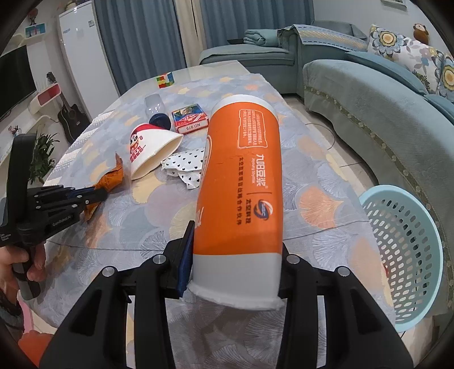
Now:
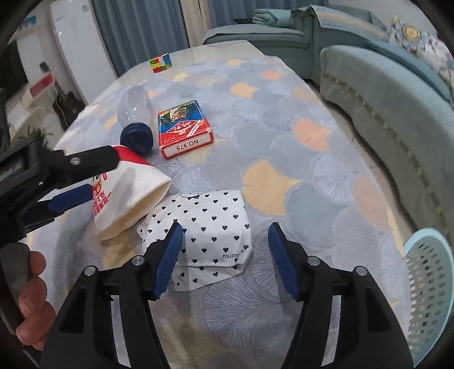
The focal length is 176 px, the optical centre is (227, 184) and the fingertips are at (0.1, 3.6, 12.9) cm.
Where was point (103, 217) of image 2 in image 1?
[139, 159]
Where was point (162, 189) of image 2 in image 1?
[178, 140]
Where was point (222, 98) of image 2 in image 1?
[216, 103]
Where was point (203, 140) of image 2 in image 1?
[203, 124]
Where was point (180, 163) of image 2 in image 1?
[188, 137]
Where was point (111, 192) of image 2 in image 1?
[145, 145]
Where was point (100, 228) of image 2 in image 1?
[135, 167]
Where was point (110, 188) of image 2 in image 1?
[144, 143]
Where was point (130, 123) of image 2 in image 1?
[155, 113]
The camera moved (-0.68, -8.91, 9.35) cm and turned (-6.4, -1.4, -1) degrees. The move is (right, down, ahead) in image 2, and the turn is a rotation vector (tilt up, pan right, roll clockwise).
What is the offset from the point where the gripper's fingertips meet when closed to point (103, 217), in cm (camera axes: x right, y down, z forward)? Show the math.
In image 1: (139, 159)
Lens distortion: too large to triangulate
Depth ≈ 12.1 cm
Right of the camera ≈ -10.6 cm
Down from the camera ≈ 2.8 cm
From the fingertips = (right, down, depth) - fingertips = (-10.6, 2.8, 12.1) - (0.1, 3.6, 12.9) = (-10.7, -0.8, -0.8) cm
Between the fingers? no
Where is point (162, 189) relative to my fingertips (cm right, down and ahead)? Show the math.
In image 1: (178, 140)
Lens distortion: small
Without the rotation = (178, 140) rotated by (6.4, 1.4, 1) degrees = (182, 118)
Disparity in y = 118 - 189 = -71 px
Pixels from centre = 118 - 184 = -66 px
Depth = (focal length × move down - pixels from centre × move ahead) / disparity = (176 × (-8.91) - (-66) × 9.35) / (-71) = (-1568.16 - (-617.1)) / (-71) = -951.06 / (-71) = 13.4 cm
Right of the camera ≈ -5.2 cm
Down from the camera ≈ 0.4 cm
From the fingertips = (right, down, depth) - fingertips = (-5.2, 0.4, 13.4) - (0.1, 3.6, 12.9) = (-5.3, -3.2, 0.5) cm
Between the fingers? no
